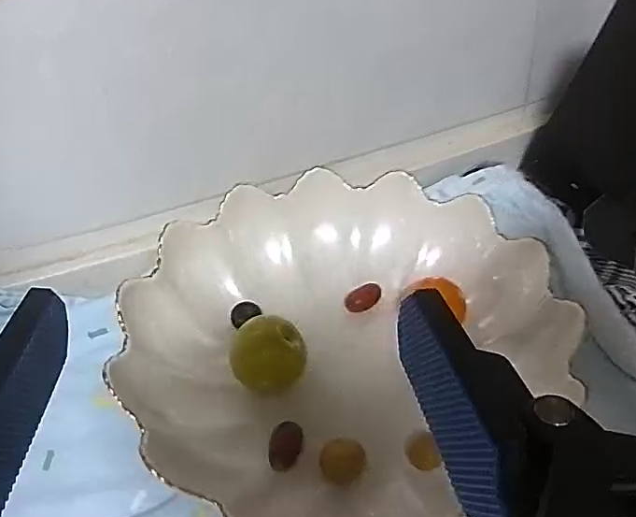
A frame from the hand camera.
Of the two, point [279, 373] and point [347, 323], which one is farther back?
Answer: point [347, 323]
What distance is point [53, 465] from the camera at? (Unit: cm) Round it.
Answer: 32
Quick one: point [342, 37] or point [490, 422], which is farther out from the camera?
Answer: point [342, 37]
